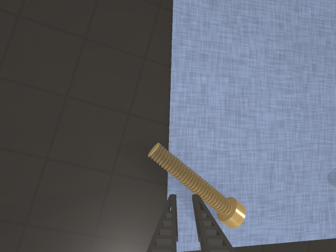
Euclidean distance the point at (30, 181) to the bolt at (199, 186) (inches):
5.7
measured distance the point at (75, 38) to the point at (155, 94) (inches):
3.4
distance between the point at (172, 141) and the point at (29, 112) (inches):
5.1
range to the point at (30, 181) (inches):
6.1
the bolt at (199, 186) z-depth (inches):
6.4
